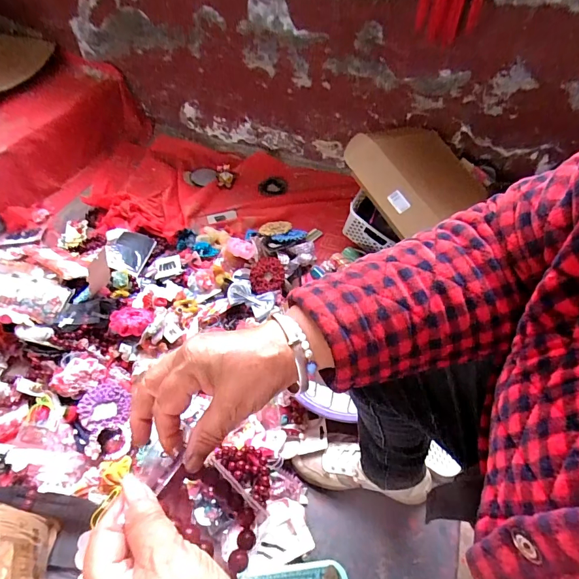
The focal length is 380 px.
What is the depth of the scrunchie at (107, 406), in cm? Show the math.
Edges: (109, 379), (109, 428)
True size: about 10.0 cm
Apparent size = 428 - 379 = 49 px
Distance = focal length * true size / apparent size = 380 * 10.0 / 49 = 77.6 cm
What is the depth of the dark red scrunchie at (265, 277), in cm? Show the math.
Edges: (267, 256), (267, 292)
True size: about 9.2 cm
Apparent size = 292 - 256 = 36 px
Distance = focal length * true size / apparent size = 380 * 9.2 / 36 = 97.1 cm
